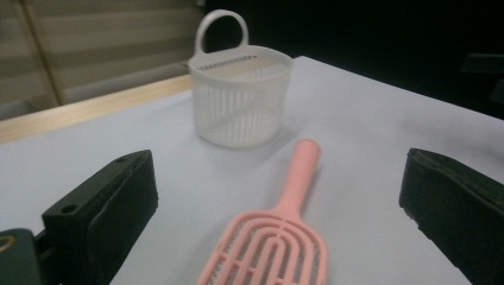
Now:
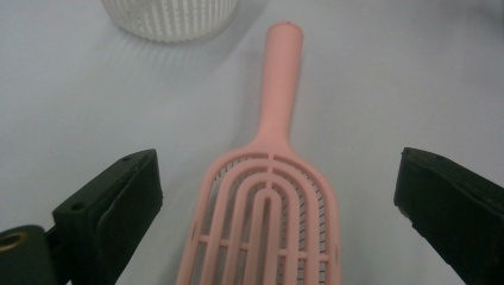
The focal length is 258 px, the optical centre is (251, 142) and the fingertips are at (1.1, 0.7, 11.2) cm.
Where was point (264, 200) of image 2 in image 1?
[273, 244]
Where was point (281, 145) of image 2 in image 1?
[293, 214]
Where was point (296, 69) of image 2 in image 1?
[312, 168]
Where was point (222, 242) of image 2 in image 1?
[236, 262]
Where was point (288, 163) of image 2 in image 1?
[296, 226]
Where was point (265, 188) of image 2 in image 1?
[275, 237]
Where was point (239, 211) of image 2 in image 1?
[253, 246]
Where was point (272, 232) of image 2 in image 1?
[274, 266]
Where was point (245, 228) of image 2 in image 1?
[255, 258]
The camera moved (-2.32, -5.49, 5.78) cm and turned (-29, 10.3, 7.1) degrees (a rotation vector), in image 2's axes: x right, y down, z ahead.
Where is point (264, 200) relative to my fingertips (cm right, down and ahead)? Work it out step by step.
Match in image 1: (273, 244)
Lens distortion: small
Without the rotation = (273, 244) rotated by (29, -10.3, -7.1) degrees = (229, 108)
Shift in y = 108 − 200 = -92 px
Pixels from centre = 108 − 142 = -34 px
Depth = (focal length × move down − pixels from centre × move ahead) ÷ shift = (258 × (-5.49) − (-34) × 5.78) ÷ (-92) = (-1416.42 − (-196.52)) ÷ (-92) = -1219.9 ÷ (-92) = 13.3 cm
Right of the camera = (x − centre x) × depth ÷ focal length = (264 − 251) × 13.3 ÷ 258 = 0.7 cm
Down from the camera = (y − centre y) × depth ÷ focal length = (200 − 142) × 13.3 ÷ 258 = 3.0 cm
Offset = (right, down, depth) − fingertips = (0.7, 3.0, 13.3) − (1.1, 0.7, 11.2) = (-0.4, 2.3, 2.1) cm
Between the fingers? no
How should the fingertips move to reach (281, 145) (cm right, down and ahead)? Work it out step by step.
Match in image 1: (293, 214)
Lens distortion: small
Without the rotation = (293, 214) rotated by (29, -10.3, -7.1) degrees = (245, 78)
Shift in y = 78 − 145 = -67 px
Pixels from centre = 78 − 142 = -64 px
Depth = (focal length × move down − pixels from centre × move ahead) ÷ shift = (258 × (-5.49) − (-64) × 5.78) ÷ (-67) = (-1416.42 − (-369.92)) ÷ (-67) = -1046.5 ÷ (-67) = 15.6 cm
Right of the camera = (x − centre x) × depth ÷ focal length = (281 − 251) × 15.6 ÷ 258 = 1.8 cm
Down from the camera = (y − centre y) × depth ÷ focal length = (145 − 142) × 15.6 ÷ 258 = 0.2 cm
Offset = (right, down, depth) − fingertips = (1.8, 0.2, 15.6) − (1.1, 0.7, 11.2) = (0.7, -0.5, 4.4) cm
Between the fingers? no
